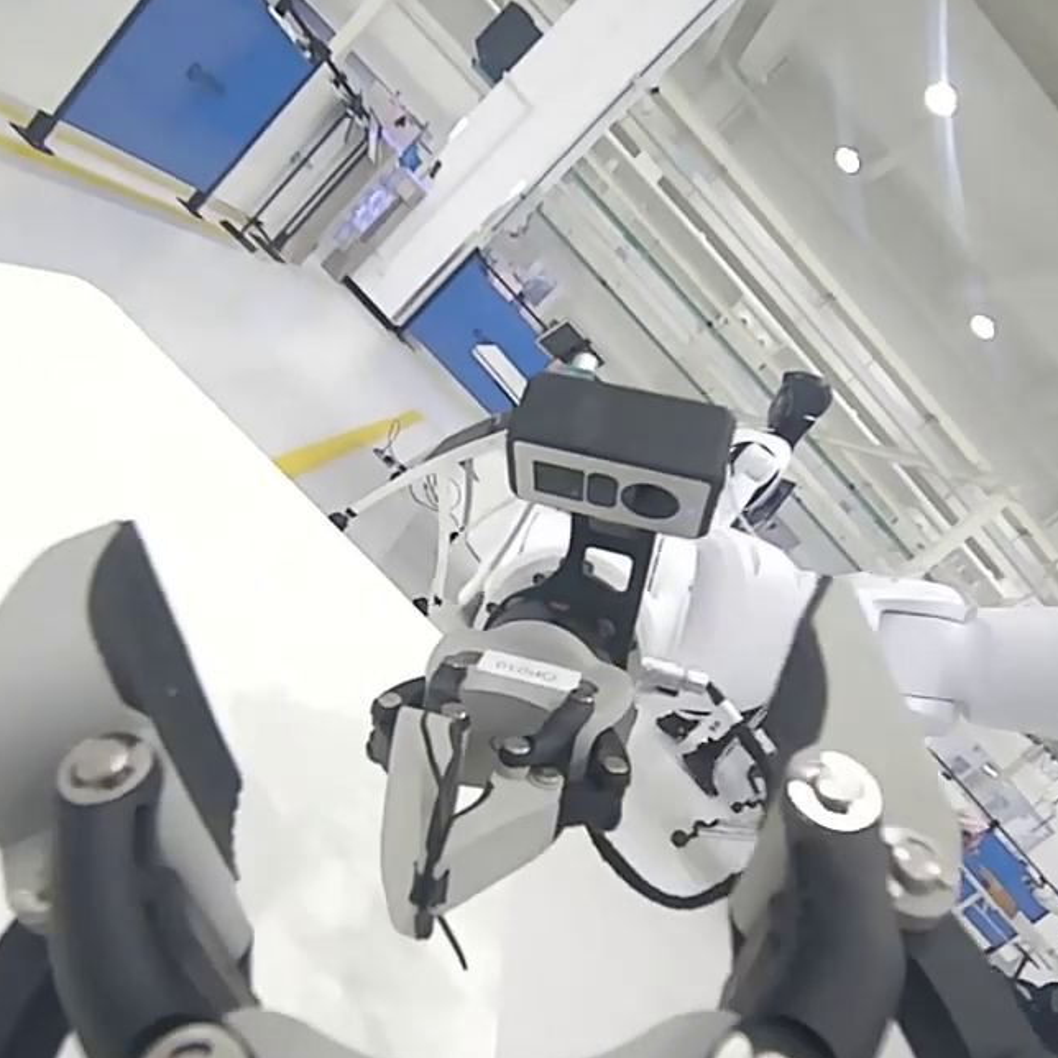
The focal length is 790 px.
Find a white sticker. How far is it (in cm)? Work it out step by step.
Position in the image: (498, 664)
Endpoints: (480, 659), (577, 684)
Apparent span = sqrt((577 - 480)^2 + (684 - 659)^2) = 100 px
Physical span ≈ 3.4 cm
Depth = focal length * physical span / apparent span = 790 * 3.4 / 100 = 26.9 cm
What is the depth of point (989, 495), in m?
5.641
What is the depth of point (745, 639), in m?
0.378
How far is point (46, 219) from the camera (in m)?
2.574
